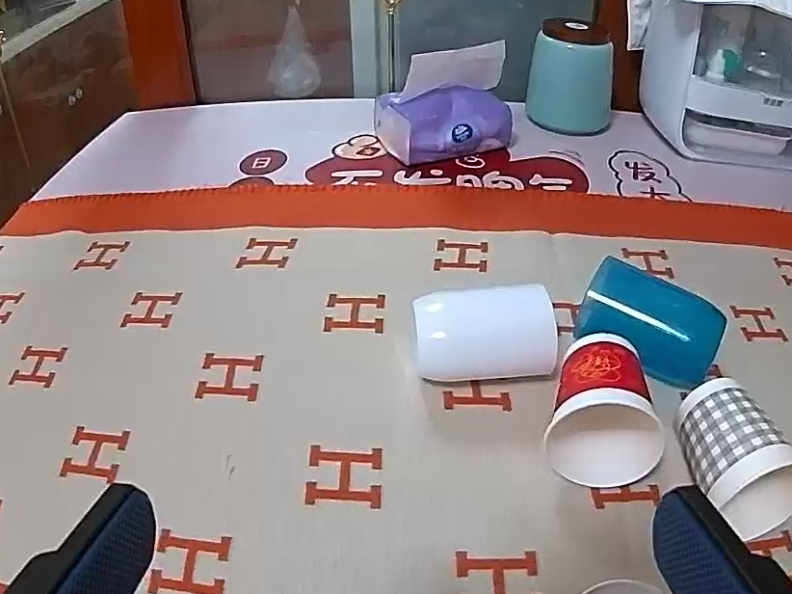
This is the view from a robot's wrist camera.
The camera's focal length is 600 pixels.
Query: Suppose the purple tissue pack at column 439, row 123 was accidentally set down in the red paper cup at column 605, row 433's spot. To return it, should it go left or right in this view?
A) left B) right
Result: A) left
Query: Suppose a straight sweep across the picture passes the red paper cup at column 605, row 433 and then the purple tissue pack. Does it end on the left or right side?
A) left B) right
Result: A) left
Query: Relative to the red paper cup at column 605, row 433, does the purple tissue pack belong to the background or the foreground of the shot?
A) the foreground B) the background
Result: B) the background
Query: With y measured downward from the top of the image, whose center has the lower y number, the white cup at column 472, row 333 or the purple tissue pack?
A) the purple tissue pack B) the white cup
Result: A) the purple tissue pack
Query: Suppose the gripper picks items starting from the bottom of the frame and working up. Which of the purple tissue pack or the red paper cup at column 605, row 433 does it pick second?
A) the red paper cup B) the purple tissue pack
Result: B) the purple tissue pack
